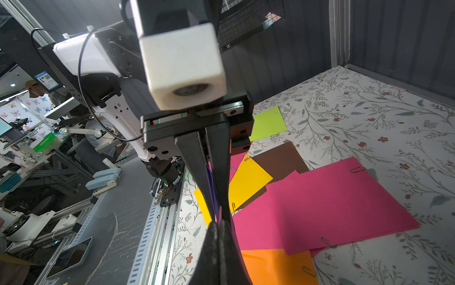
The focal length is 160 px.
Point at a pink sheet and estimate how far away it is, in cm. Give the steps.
Pixel: (334, 204)
Opposite edges: (331, 164), (348, 242)
Size in pixels = √((348 − 331)² + (242 − 164)²) = 80 px
Real size ≈ 15.3 cm
Depth = focal length × real size ÷ size in pixels = 160 × 15.3 ÷ 80 = 30.6 cm
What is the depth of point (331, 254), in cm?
27.2
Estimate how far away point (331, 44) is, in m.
0.649
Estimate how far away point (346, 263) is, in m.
0.257
